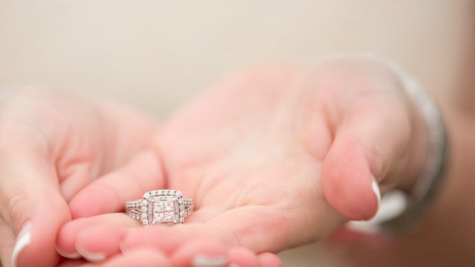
<question>How far from the camera would you say the silver ring setting located at 160,207 is?</question>
<answer>about 239 millimetres</answer>
<question>Estimate how far from the lens the surface at 34,188 is.</question>
<answer>about 218 millimetres</answer>
<question>Looking at this photo, what's the depth of the surface at 215,106?</question>
<answer>about 317 millimetres</answer>
<question>How far does the camera sit from the surface at 278,82?</question>
<answer>about 320 millimetres</answer>
<question>Say the depth of the surface at 273,74.</question>
<answer>about 325 millimetres</answer>
